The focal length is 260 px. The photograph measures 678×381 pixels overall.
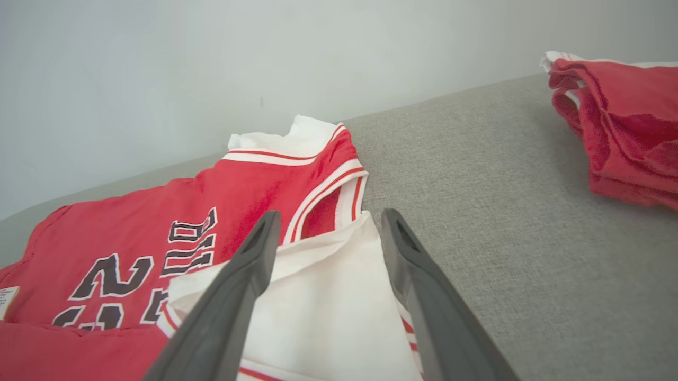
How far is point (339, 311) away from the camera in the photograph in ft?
0.530

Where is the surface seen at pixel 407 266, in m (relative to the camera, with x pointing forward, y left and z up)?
(0.083, -0.022, -0.018)

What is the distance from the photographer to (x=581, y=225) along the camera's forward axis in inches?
6.53

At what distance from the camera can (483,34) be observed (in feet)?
1.321

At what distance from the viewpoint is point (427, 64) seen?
0.433 metres

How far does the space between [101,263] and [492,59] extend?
607mm

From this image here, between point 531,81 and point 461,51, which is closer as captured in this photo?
point 531,81

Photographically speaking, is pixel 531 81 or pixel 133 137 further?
pixel 133 137

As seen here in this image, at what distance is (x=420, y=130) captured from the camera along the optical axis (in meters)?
0.287

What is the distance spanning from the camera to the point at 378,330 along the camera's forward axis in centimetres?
14.7

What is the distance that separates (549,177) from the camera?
0.198 metres

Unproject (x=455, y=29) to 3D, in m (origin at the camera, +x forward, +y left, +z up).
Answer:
(0.399, -0.183, 0.282)

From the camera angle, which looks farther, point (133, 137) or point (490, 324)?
point (133, 137)

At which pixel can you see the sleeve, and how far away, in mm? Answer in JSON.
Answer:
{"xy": [328, 301], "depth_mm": 167}

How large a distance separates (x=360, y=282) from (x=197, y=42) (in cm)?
45.9

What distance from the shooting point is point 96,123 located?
1.613 ft

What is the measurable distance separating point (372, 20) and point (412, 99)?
0.144 metres

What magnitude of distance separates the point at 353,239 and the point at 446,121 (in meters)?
0.185
